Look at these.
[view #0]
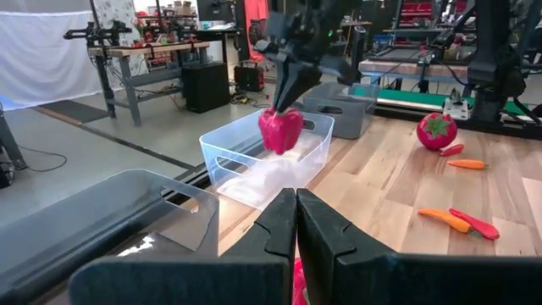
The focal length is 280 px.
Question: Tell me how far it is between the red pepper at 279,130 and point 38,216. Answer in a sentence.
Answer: The distance is about 302 mm.

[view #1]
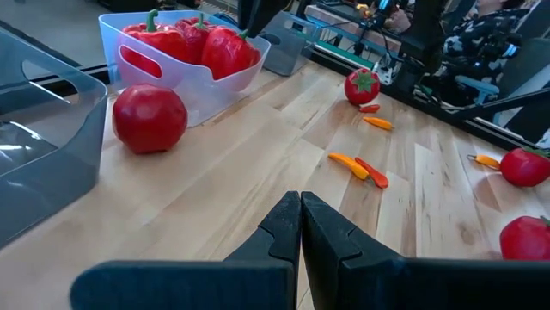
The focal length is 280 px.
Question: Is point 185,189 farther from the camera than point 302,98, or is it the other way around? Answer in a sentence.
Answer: Point 302,98 is the more distant one.

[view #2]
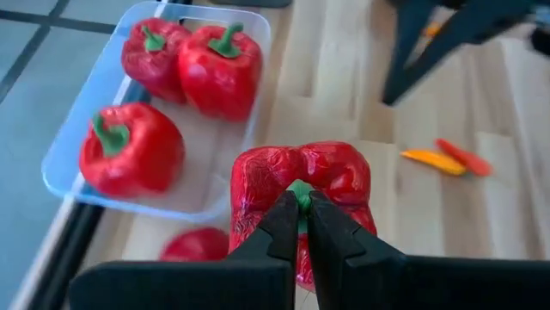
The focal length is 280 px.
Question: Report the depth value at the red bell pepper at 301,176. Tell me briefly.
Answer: 124 mm.

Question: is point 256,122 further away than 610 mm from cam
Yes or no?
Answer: No.

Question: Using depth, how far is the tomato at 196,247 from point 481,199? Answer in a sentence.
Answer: I'd say 262 mm.

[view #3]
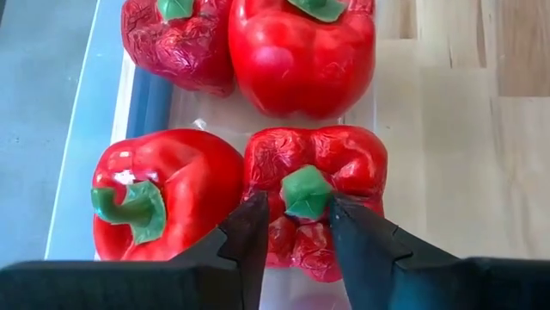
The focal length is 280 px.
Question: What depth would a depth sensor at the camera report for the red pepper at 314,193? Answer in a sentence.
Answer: It's roughly 103 mm from the lens.

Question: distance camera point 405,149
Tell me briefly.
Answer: 188 mm, roughly.

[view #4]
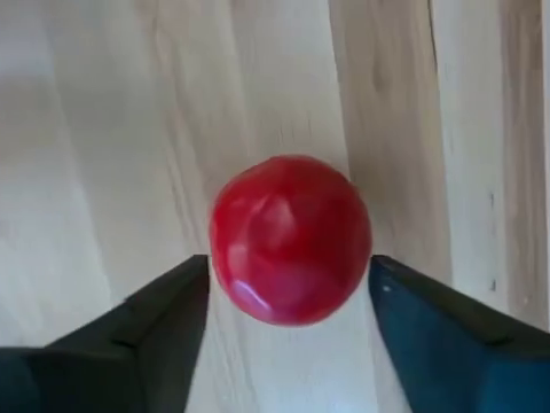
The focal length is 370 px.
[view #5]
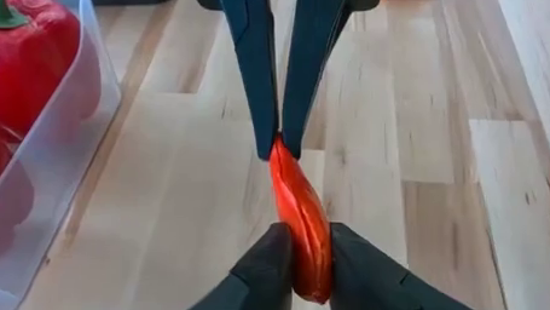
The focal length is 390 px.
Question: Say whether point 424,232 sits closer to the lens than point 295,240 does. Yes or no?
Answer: No.

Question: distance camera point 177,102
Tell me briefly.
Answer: Roughly 270 mm.

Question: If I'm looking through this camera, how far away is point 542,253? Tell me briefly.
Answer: 188 mm from the camera.

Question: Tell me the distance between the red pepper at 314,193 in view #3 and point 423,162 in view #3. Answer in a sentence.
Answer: I get 119 mm.

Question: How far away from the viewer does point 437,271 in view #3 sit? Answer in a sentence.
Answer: Point 437,271 in view #3 sits about 46 mm away.

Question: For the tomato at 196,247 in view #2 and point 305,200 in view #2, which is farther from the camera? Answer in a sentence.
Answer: The tomato at 196,247 in view #2 is further away.

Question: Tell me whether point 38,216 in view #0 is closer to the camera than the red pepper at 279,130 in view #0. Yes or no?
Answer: Yes.

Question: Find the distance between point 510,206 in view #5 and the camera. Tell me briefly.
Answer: Maybe 205 mm.

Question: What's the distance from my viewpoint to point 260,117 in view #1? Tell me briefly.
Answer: Somewhere near 400 mm.

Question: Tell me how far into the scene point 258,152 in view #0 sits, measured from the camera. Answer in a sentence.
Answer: Point 258,152 in view #0 sits about 499 mm away.

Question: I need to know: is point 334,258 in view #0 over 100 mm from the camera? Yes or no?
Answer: No.

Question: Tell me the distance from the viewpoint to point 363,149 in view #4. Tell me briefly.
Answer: 175 mm.

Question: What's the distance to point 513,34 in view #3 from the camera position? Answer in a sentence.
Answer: Point 513,34 in view #3 sits about 194 mm away.

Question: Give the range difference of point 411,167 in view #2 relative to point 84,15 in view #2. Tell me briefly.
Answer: Around -1374 mm, I think.

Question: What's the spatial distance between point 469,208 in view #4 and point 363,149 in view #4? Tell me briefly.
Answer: Looks like 58 mm.

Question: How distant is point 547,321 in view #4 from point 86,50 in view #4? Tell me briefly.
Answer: approx 261 mm

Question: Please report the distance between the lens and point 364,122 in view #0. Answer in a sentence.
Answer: The camera is 584 mm from point 364,122 in view #0.

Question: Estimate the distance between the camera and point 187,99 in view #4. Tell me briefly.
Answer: Somewhere near 176 mm.

